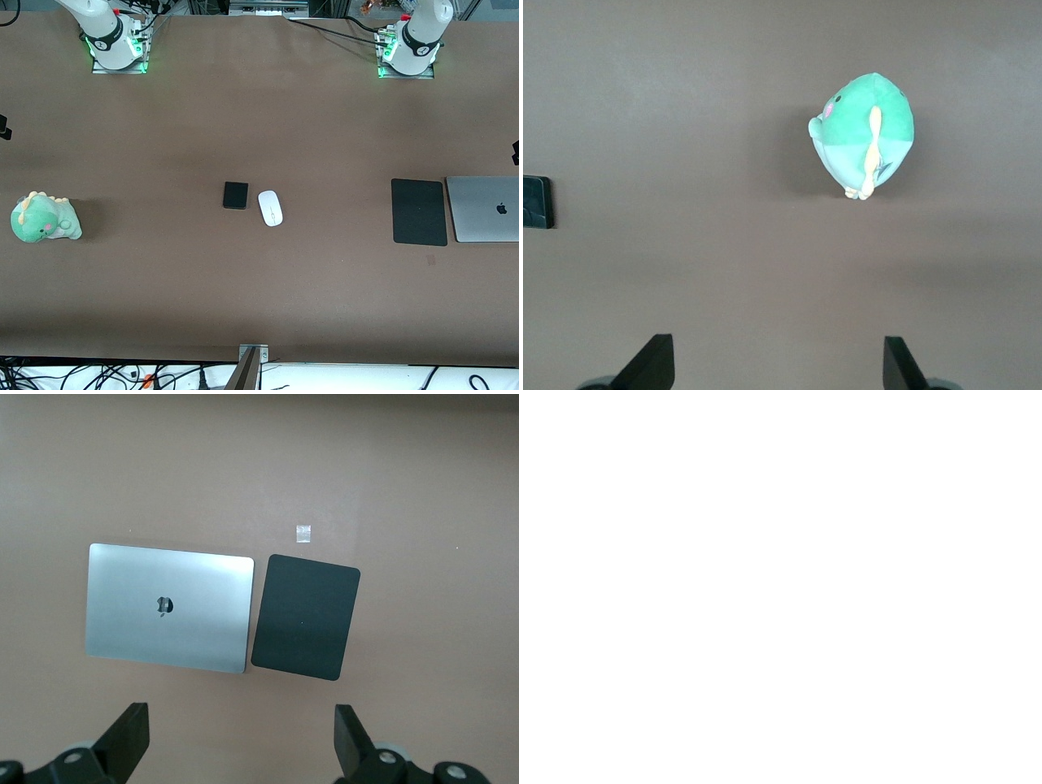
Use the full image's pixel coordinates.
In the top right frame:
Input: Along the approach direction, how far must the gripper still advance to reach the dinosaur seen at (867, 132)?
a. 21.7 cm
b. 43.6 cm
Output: a
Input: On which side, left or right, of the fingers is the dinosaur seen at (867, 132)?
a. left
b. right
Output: b
